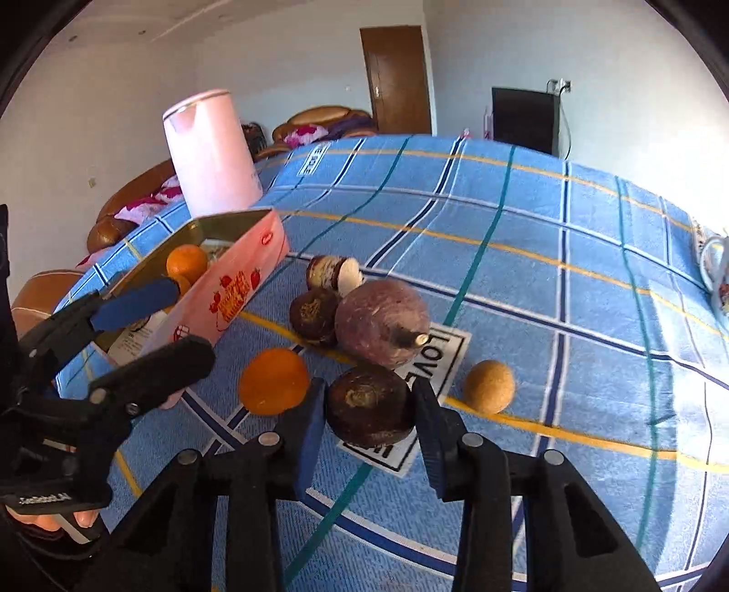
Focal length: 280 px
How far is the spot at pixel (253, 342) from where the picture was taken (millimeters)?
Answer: 185 millimeters.
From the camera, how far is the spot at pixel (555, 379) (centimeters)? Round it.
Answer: 13 centimeters.
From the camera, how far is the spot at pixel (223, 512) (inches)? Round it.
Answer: 4 inches.
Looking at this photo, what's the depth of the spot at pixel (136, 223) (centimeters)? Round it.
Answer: 161 centimeters.
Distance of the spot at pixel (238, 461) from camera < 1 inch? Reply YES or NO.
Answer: NO.
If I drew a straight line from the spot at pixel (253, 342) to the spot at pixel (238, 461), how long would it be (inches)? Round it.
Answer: 5 inches.
